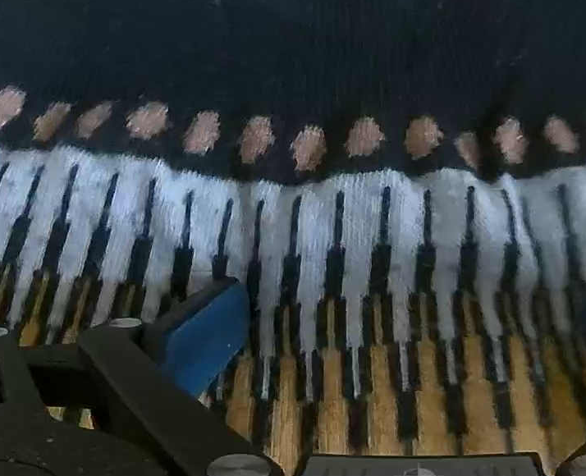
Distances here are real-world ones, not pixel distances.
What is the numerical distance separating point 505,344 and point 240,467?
0.085m

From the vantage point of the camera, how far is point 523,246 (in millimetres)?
144

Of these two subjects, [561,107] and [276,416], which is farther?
[561,107]

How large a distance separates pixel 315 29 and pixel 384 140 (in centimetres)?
4.3

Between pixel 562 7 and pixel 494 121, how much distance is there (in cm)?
5.8

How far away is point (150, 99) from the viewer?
0.520ft

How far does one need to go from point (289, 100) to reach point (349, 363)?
0.235ft

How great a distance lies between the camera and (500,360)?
0.133 m

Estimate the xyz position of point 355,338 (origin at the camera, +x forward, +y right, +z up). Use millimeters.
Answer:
(137, 14, -23)

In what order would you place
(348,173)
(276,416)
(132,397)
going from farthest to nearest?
(348,173)
(276,416)
(132,397)

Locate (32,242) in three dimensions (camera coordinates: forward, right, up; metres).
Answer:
(0.144, -0.066, -0.003)

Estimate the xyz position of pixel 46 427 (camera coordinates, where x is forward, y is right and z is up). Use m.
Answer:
(0.073, -0.033, -0.025)

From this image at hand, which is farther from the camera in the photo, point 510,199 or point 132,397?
point 510,199

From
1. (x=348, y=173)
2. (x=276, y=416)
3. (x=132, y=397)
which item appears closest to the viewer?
(x=132, y=397)

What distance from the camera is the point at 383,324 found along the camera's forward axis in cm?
13.8

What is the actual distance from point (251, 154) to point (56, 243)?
0.055m

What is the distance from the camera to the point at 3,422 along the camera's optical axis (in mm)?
73

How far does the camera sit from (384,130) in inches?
6.22

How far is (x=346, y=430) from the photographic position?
0.415 ft

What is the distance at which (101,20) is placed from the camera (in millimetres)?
162

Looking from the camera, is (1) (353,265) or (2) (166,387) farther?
(1) (353,265)

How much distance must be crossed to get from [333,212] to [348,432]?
5.2 cm

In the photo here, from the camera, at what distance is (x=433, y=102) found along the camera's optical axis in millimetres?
162
